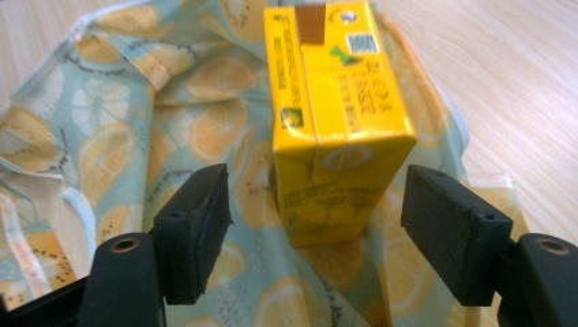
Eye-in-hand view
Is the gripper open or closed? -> Open
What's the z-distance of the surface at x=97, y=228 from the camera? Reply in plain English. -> By my estimate, the surface at x=97, y=228 is 15.1 cm from the camera.
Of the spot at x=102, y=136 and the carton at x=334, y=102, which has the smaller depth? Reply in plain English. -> Of the two, the spot at x=102, y=136 and the carton at x=334, y=102, the one nearest the camera is the carton.
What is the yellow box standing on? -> The fruit-patterned fabric
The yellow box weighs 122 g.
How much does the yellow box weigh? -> 122 g
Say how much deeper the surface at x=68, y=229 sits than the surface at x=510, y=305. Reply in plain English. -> Relative to the camera, the surface at x=68, y=229 is deeper than the surface at x=510, y=305 by 11.4 cm.
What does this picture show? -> A yellow carton stands on fabric printed with orange slices, on a light wooden surface, with black gripper fingers on either side of it.
